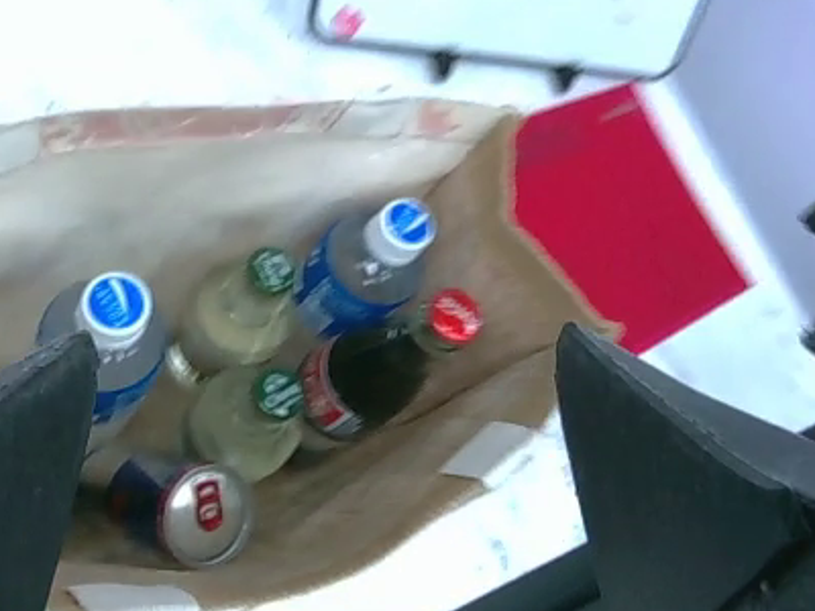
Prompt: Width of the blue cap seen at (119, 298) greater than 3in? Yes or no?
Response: No.

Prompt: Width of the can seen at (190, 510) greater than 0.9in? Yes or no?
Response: Yes.

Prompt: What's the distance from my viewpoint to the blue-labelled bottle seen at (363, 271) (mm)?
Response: 446mm.

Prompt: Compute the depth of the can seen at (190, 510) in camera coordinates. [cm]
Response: 39.4cm.

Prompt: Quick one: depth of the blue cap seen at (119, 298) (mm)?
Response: 349mm.

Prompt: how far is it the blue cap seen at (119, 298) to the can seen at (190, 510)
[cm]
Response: 11.8cm.

